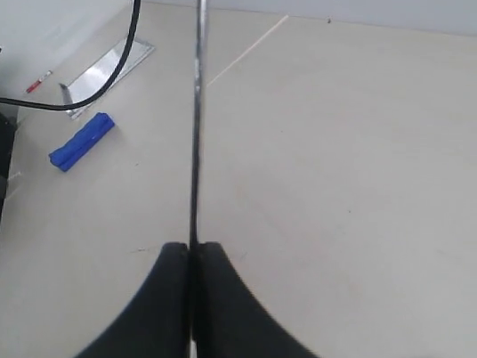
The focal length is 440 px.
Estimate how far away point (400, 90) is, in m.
0.469
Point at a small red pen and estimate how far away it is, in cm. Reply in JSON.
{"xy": [39, 81], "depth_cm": 189.8}
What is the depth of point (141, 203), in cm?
61.5
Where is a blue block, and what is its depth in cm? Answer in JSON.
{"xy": [82, 141], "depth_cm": 89.3}
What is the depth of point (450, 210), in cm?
33.5
